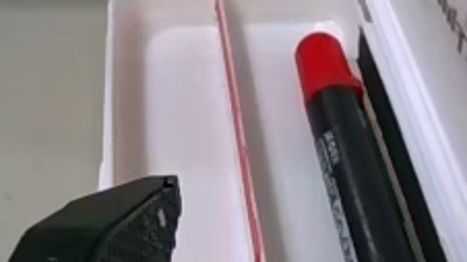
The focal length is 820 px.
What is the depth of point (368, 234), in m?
0.212
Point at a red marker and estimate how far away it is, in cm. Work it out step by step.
Location: (368, 203)
Endpoints: (334, 212), (398, 196)
Size in the image = sqrt((398 - 334)^2 + (212 - 196)^2) = 66 px
Actual size: about 1.9 cm
Depth = focal length * actual size / size in the image = 820 * 1.9 / 66 = 23.6 cm
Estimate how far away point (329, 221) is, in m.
0.233
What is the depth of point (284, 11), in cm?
29.5
